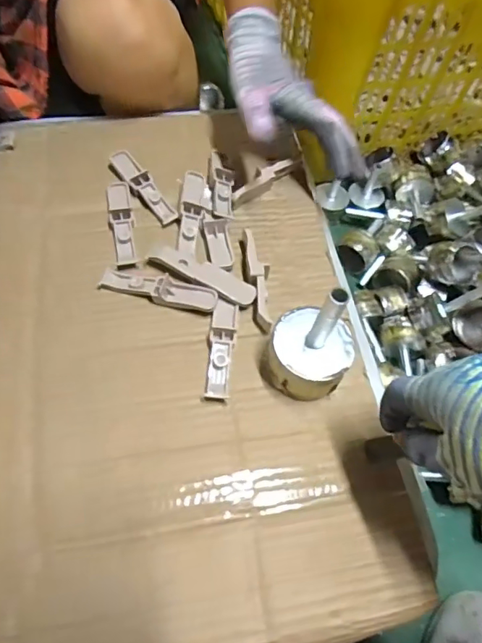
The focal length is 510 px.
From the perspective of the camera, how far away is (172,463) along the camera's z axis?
36.4cm

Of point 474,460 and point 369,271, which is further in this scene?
point 369,271

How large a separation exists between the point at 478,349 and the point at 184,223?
0.476m

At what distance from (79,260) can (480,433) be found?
0.345 metres

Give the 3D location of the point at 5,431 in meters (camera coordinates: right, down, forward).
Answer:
(-0.171, 0.080, 0.370)

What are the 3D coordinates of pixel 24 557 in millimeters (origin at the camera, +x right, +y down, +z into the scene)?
(-141, 154, 332)

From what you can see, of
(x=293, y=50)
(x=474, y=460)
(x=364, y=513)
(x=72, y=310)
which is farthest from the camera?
(x=293, y=50)

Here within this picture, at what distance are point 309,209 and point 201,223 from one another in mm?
111

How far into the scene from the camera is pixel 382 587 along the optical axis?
33.2 cm

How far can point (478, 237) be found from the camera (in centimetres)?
79.2

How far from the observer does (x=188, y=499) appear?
35.2 centimetres

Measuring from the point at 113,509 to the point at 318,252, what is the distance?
11.07 inches

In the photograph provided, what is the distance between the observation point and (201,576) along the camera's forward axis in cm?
32.8

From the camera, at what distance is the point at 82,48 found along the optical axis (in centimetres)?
48.8

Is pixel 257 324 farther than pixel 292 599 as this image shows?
Yes

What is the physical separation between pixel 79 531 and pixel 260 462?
130mm

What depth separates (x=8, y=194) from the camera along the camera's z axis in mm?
476

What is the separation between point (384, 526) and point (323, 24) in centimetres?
62.3

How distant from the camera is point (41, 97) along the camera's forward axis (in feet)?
2.170

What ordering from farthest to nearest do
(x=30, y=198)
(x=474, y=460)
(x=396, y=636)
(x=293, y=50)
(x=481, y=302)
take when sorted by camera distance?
1. (x=293, y=50)
2. (x=481, y=302)
3. (x=396, y=636)
4. (x=30, y=198)
5. (x=474, y=460)

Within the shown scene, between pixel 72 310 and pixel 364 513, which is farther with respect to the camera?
pixel 72 310

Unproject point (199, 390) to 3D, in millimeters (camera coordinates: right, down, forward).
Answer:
(-32, 54, 394)

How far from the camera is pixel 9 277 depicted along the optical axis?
1.432 ft
